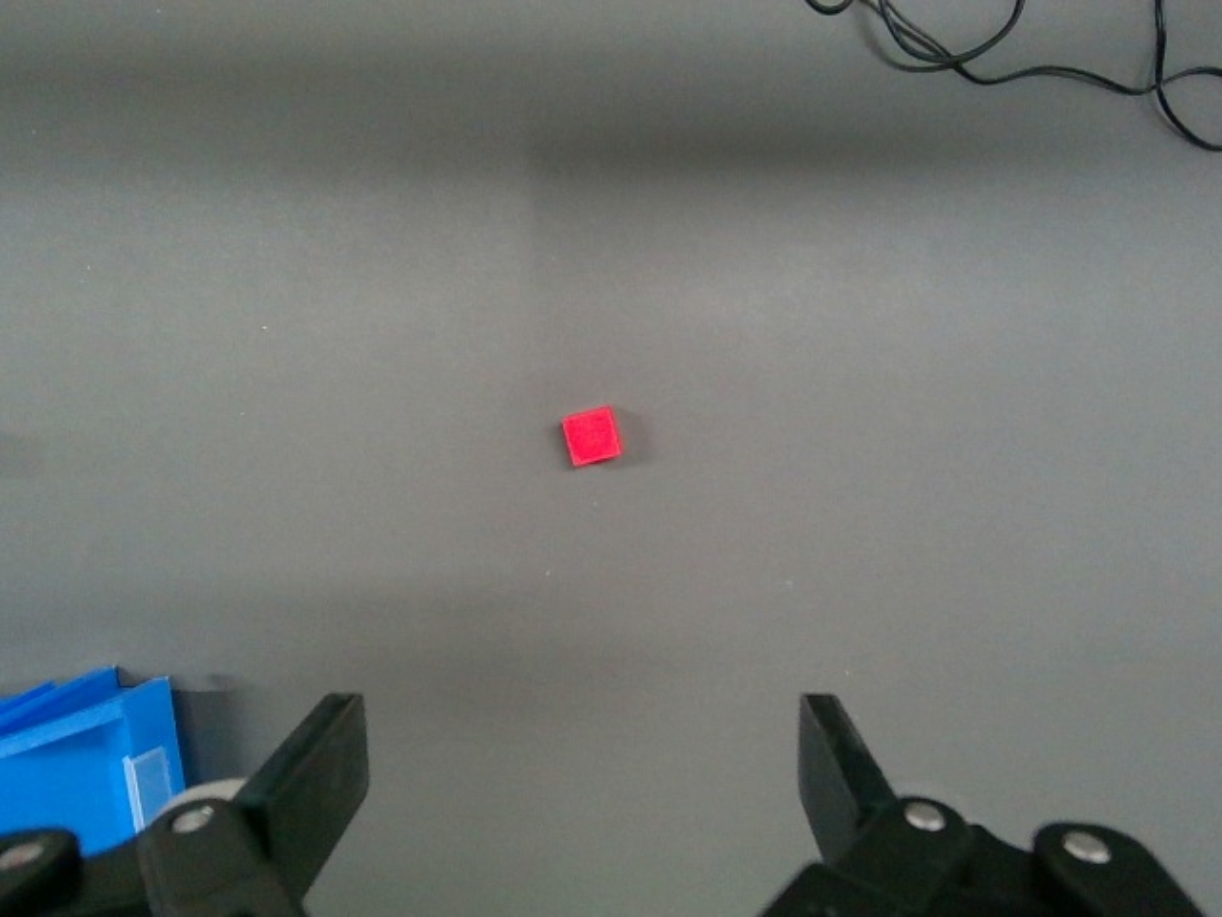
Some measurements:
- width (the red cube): 4.2 centimeters
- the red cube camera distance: 56.2 centimeters
